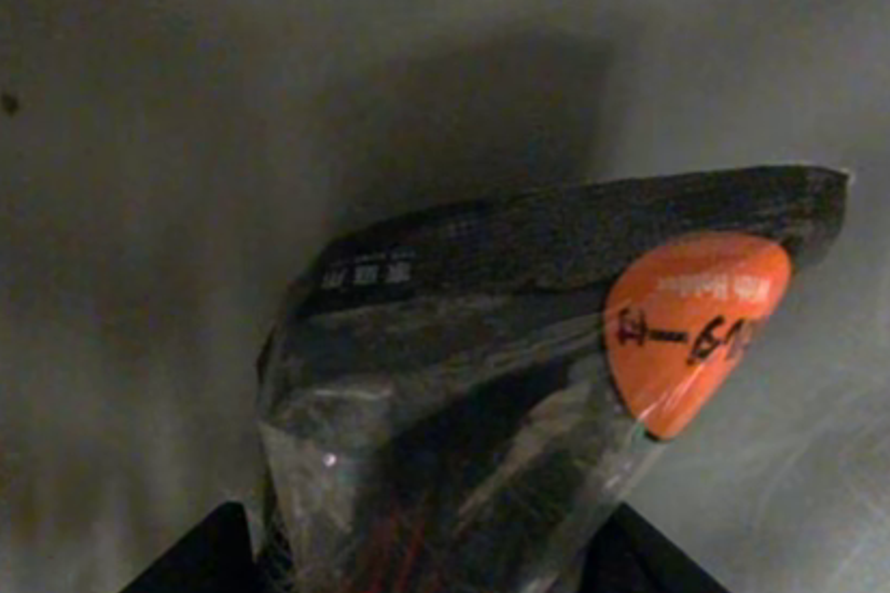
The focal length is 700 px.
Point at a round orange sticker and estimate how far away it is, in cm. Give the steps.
Position in the image: (694, 335)
Endpoints: (619, 393), (747, 233)
Size in the image = √((747 − 619)² + (393 − 233)²) = 205 px
True size ≈ 1.9 cm
Depth = focal length × true size / size in the image = 700 × 1.9 / 205 = 6.5 cm
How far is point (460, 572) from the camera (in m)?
0.067
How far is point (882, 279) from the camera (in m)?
0.086
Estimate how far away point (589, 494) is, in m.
0.067
